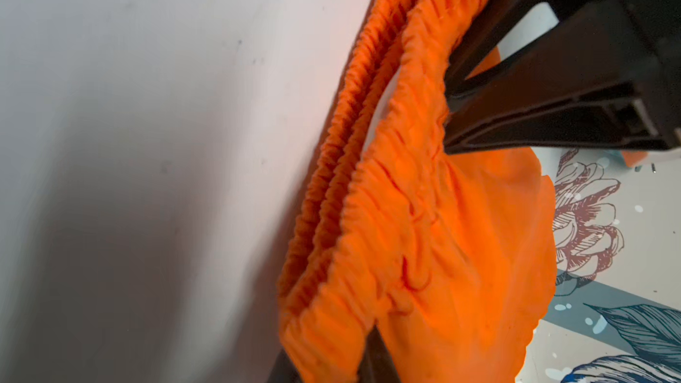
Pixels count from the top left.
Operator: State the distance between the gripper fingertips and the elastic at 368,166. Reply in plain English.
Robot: The distance separating the elastic at 368,166 from the fingertips is 0.048 meters.
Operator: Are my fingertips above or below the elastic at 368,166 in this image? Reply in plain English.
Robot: The fingertips appear below the elastic at 368,166 in the image.
